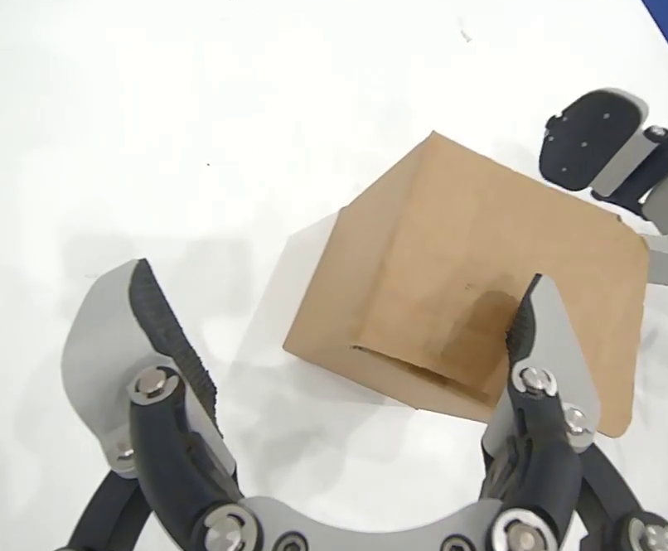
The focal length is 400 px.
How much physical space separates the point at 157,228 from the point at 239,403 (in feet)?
0.275

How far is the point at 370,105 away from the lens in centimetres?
23.0

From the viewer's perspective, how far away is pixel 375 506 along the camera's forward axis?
0.189 metres

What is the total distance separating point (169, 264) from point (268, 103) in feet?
0.317

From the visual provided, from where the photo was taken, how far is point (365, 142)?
22.4 centimetres

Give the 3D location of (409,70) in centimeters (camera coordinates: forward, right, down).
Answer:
(24.7, 4.7, -13.0)

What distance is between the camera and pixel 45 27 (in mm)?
173

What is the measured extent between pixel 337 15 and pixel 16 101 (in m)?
0.170

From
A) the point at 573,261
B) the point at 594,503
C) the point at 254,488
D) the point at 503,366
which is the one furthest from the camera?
the point at 254,488

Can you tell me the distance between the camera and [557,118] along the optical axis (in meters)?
0.205

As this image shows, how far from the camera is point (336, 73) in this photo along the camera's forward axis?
225mm

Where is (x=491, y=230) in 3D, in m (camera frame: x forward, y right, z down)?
(0.127, 0.052, -0.015)

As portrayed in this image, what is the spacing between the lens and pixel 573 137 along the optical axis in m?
0.206

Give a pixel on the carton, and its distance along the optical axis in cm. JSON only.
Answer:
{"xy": [433, 258], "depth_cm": 12.0}

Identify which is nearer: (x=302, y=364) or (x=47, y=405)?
(x=47, y=405)

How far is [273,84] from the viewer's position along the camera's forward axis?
210mm

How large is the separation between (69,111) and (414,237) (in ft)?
0.513

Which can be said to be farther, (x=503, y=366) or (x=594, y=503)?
(x=503, y=366)
